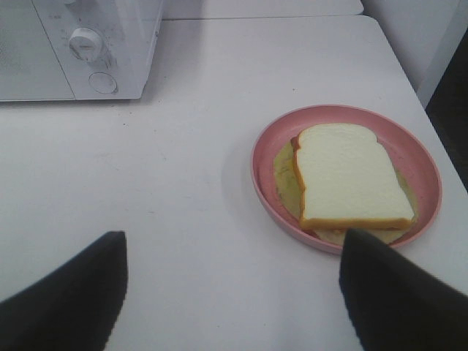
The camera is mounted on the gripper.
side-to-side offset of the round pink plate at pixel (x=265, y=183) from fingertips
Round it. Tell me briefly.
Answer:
0.04 m right, roughly.
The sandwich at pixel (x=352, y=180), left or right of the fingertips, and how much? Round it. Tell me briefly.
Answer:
Estimate: 0.13 m right.
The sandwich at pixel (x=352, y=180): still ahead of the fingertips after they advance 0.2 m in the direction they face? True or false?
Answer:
True
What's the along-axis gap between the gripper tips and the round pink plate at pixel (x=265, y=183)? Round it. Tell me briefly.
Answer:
Still 0.29 m.
